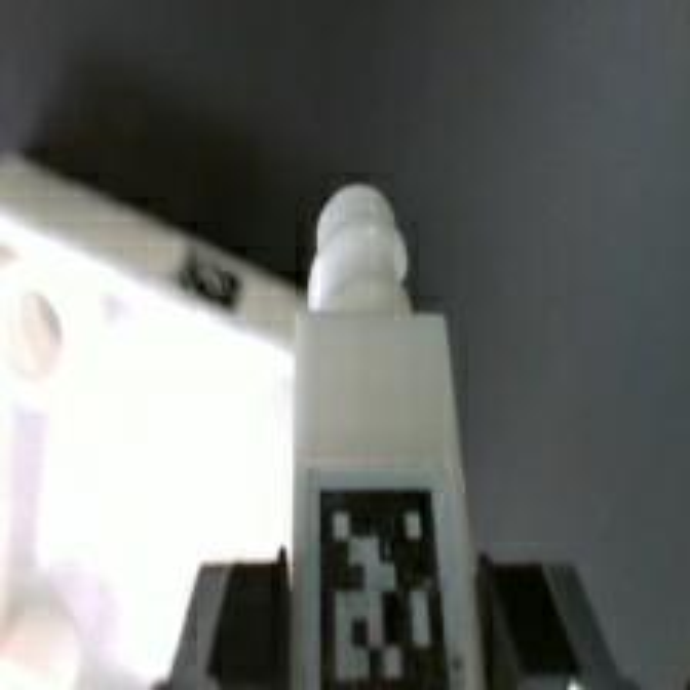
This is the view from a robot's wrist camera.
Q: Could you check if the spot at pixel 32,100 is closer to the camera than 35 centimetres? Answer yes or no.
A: Yes
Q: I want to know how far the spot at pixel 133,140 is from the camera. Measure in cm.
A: It's about 19 centimetres away.
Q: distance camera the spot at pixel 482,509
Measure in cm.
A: I'd say 23 centimetres.
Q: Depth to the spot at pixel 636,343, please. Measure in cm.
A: Roughly 21 centimetres.
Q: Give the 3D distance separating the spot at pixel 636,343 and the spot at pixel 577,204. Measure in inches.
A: It comes to 2 inches.
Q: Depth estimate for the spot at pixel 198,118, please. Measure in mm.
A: 186 millimetres, roughly.
